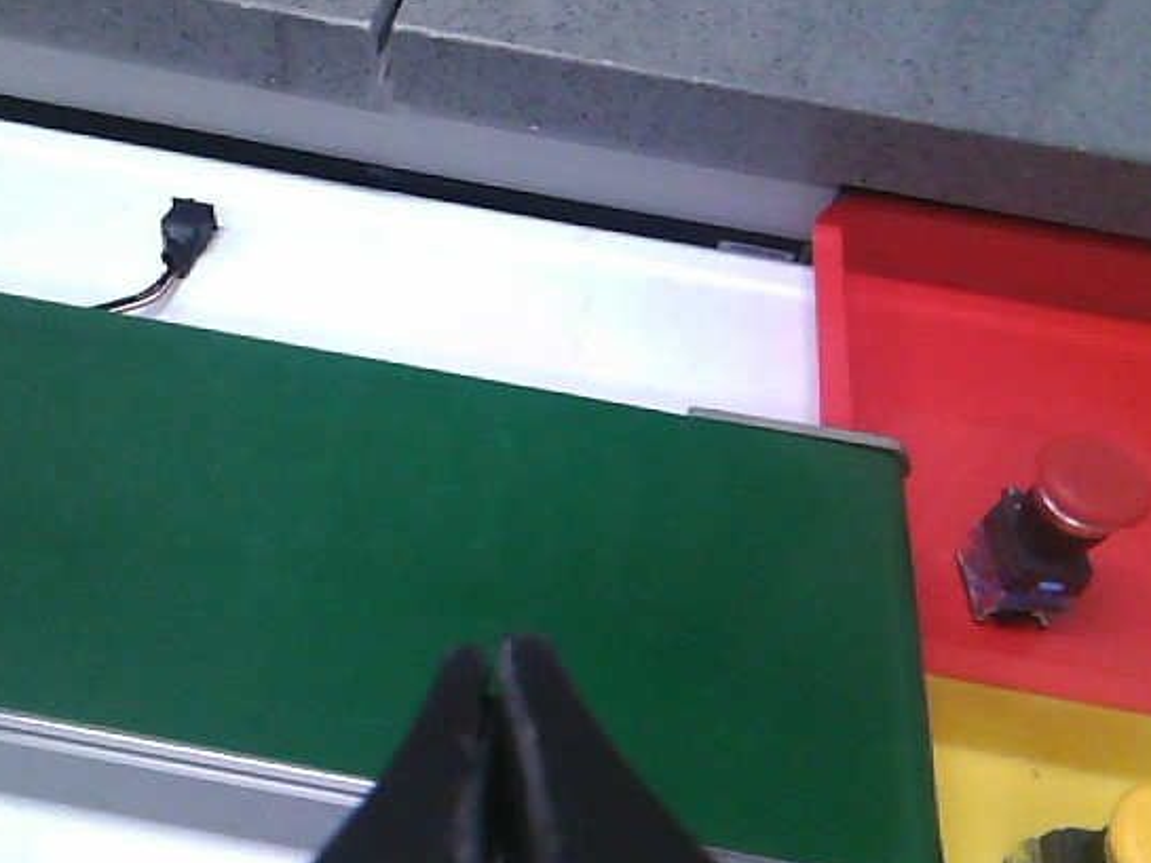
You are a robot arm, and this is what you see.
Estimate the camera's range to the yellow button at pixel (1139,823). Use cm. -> approximately 28.5 cm
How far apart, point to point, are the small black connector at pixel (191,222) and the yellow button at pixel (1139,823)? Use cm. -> approximately 43.2 cm
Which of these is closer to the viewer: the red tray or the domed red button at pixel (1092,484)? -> the domed red button
